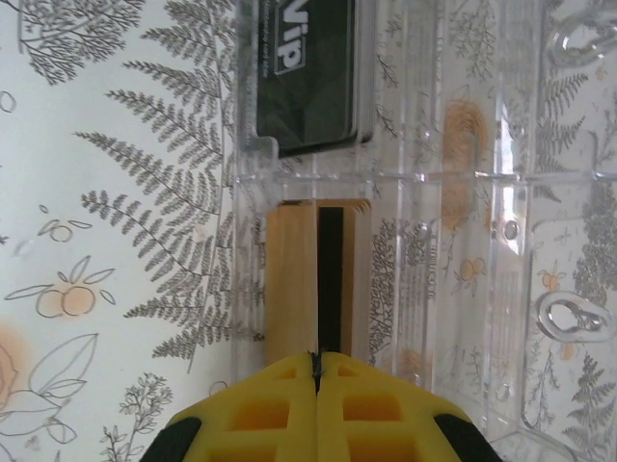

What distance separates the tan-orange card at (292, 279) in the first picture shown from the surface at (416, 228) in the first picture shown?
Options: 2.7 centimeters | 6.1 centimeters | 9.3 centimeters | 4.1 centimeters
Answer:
9.3 centimeters
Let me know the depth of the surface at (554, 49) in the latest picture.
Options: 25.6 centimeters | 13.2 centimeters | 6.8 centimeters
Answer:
25.6 centimeters
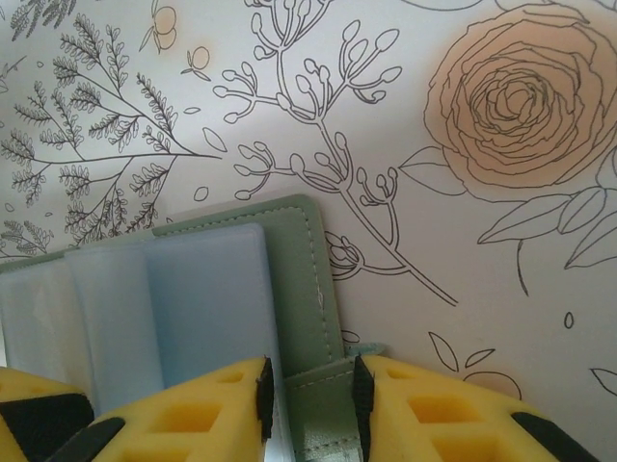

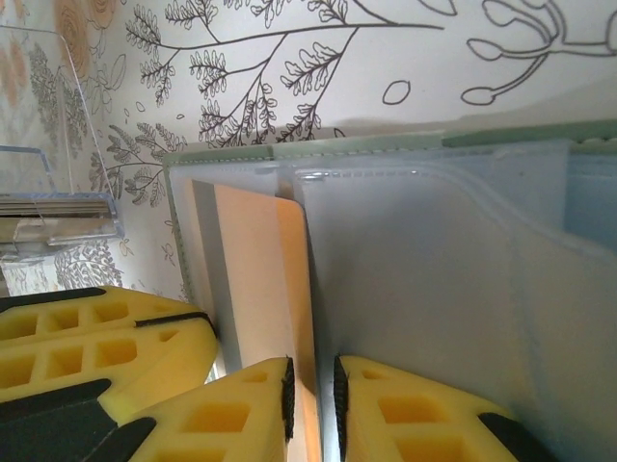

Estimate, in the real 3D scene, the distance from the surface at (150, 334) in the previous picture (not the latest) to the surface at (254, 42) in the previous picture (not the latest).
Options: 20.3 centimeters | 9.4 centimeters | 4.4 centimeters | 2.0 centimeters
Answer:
9.4 centimeters
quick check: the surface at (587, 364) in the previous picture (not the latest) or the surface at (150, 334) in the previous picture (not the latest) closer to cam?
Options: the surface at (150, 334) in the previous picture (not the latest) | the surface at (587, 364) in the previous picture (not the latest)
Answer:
the surface at (587, 364) in the previous picture (not the latest)
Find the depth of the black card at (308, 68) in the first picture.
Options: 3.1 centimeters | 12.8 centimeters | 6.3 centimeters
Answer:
12.8 centimeters
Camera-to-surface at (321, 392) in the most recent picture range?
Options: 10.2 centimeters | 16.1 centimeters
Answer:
10.2 centimeters
